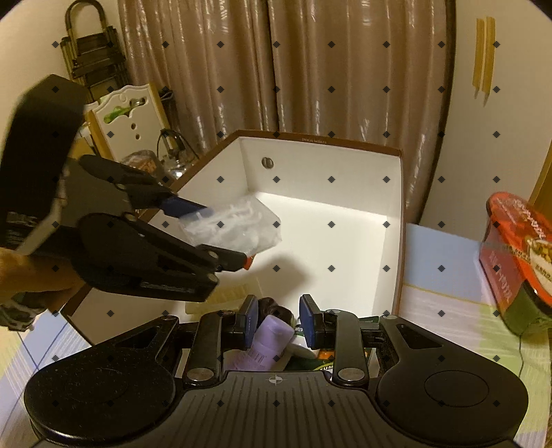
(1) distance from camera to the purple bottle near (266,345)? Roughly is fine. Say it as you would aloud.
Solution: twenty centimetres
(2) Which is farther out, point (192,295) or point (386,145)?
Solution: point (386,145)
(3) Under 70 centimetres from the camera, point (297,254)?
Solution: yes
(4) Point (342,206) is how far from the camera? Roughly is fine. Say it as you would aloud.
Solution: thirty-eight centimetres
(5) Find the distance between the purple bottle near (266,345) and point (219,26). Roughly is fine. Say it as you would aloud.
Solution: one hundred thirty-two centimetres
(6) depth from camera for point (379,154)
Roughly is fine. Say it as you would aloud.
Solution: thirty centimetres
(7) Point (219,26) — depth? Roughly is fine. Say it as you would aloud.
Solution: eighty-nine centimetres
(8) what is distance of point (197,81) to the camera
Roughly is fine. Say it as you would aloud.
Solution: one hundred sixteen centimetres
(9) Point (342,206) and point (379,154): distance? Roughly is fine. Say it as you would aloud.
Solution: eleven centimetres
